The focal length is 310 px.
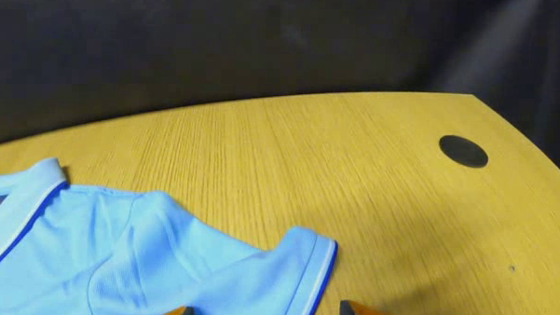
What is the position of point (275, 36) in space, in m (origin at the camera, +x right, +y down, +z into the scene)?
(-0.003, -0.141, 0.283)

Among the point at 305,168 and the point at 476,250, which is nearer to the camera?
the point at 476,250

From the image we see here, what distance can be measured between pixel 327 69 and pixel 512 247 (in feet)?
0.886

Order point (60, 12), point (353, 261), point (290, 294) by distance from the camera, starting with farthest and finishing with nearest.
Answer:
point (60, 12) > point (353, 261) > point (290, 294)

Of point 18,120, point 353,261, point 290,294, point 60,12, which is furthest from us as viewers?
point 18,120

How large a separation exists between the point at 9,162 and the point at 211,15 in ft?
0.946

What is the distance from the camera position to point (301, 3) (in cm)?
26.3

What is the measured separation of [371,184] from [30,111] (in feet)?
1.234

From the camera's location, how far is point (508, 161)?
9.15 inches

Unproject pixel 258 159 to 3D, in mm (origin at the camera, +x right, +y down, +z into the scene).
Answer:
(-16, 2, 227)

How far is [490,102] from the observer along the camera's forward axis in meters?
0.402

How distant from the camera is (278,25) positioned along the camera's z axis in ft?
0.904

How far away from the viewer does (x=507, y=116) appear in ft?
1.390

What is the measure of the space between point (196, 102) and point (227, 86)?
0.041m

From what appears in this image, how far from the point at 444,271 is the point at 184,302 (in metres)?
0.148

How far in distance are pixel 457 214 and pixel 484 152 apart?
0.363 feet

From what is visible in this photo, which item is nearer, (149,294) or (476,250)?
(149,294)

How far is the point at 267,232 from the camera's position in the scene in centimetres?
17.1

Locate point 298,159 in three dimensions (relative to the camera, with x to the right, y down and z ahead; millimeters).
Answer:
(14, 2, 227)

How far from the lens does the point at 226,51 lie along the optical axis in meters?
0.284

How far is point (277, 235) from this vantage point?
169mm

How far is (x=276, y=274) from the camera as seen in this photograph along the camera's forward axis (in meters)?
0.140

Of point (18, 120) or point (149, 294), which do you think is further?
point (18, 120)
